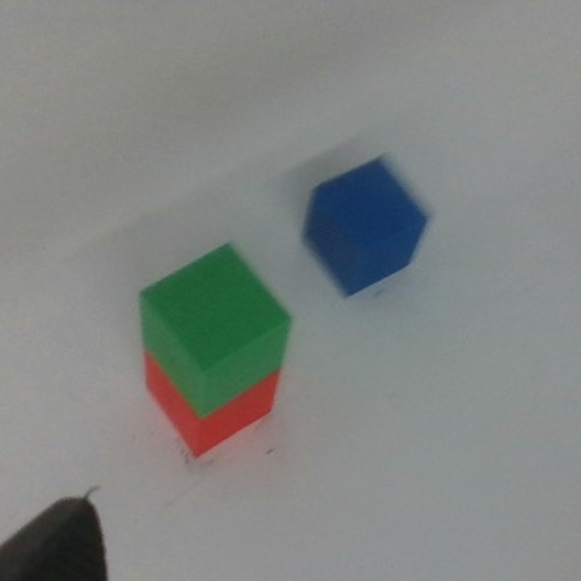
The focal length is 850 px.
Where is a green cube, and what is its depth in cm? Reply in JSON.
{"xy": [212, 315], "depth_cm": 37.1}
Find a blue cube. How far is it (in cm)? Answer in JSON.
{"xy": [366, 220], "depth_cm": 47.6}
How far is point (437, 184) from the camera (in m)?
0.561
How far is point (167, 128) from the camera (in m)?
0.553
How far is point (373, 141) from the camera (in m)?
0.572
